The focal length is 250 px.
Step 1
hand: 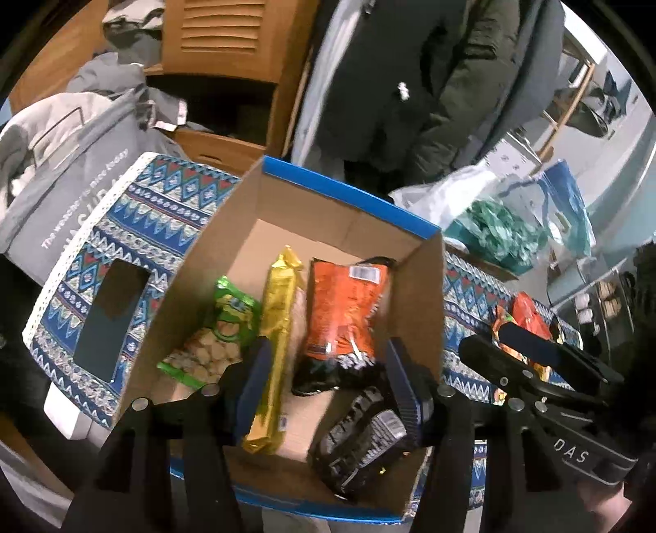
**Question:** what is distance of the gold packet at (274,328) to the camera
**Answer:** Maybe 9.5 inches.

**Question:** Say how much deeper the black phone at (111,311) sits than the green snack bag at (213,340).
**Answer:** 1.5 inches behind.

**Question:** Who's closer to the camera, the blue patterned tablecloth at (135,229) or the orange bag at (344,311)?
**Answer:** The orange bag, by the look of it.

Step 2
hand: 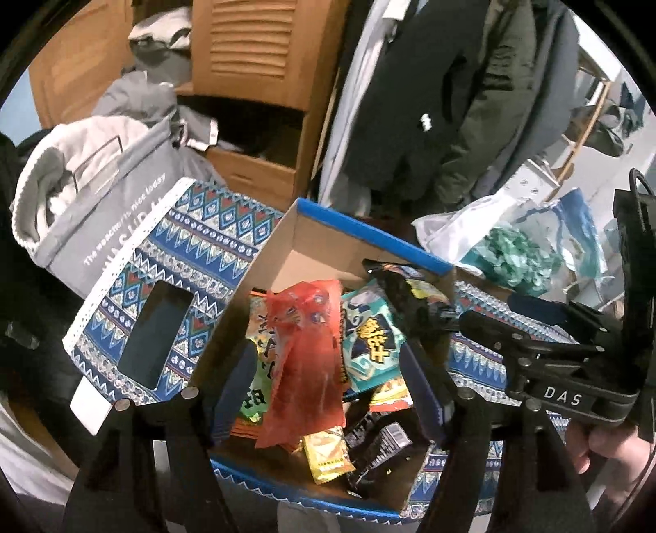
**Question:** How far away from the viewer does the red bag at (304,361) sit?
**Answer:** Its depth is about 7.1 inches.

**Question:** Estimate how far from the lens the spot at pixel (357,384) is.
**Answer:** About 8.4 inches from the camera.

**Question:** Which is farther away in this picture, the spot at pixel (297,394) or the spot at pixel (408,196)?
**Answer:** The spot at pixel (408,196), it's more distant.

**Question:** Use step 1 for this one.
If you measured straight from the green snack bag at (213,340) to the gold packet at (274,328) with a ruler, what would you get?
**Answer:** Roughly 2.6 inches in a straight line.

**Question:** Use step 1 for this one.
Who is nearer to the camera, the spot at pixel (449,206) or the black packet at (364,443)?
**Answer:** The black packet at (364,443) is in front.

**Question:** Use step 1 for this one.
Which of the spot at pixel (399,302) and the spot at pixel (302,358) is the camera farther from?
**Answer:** The spot at pixel (399,302) is farther.

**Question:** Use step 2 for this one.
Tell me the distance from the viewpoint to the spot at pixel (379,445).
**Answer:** The camera is 7.9 inches from the spot at pixel (379,445).

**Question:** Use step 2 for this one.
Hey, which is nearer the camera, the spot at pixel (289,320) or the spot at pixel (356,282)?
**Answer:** Closer: the spot at pixel (289,320)

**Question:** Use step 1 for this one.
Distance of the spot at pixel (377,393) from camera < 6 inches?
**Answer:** No

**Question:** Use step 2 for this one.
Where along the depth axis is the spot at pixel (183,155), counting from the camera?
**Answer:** It's 25.8 inches away.

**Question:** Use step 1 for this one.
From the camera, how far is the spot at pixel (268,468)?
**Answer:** 7.9 inches from the camera.

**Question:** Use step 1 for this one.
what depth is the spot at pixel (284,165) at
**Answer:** About 10.1 inches.

